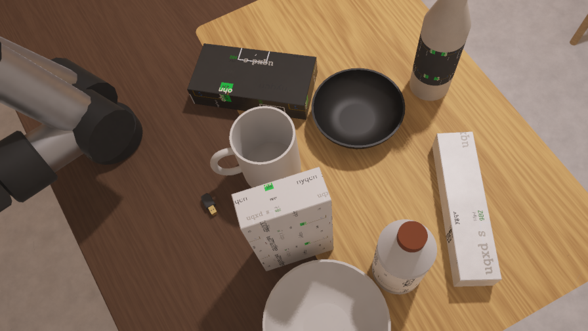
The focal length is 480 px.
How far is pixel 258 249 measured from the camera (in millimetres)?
546

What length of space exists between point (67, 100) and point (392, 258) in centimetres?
40.5

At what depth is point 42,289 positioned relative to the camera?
1.62 meters

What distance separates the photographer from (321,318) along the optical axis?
0.60m

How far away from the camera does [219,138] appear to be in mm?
733

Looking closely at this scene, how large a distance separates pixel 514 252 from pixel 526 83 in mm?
1383

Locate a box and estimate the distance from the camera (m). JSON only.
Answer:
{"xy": [465, 211], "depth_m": 0.611}

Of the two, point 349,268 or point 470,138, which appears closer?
point 349,268

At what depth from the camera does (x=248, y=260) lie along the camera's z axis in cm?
64.7

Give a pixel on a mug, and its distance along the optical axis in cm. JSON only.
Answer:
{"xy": [261, 144], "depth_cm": 71.6}

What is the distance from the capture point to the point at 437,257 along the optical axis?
0.63 m

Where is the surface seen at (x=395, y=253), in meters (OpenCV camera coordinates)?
(0.108, 0.093, 0.509)

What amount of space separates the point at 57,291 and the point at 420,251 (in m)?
1.49

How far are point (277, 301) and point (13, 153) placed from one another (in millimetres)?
350

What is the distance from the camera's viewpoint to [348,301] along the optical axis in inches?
23.87

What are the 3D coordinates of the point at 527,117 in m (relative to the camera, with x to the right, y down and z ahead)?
(0.850, -0.175, 1.739)

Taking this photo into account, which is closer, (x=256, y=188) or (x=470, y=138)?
(x=256, y=188)

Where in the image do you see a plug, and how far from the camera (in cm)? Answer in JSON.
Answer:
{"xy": [209, 203], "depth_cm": 67.6}

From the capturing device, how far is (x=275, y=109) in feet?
2.06

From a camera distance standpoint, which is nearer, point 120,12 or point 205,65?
point 205,65
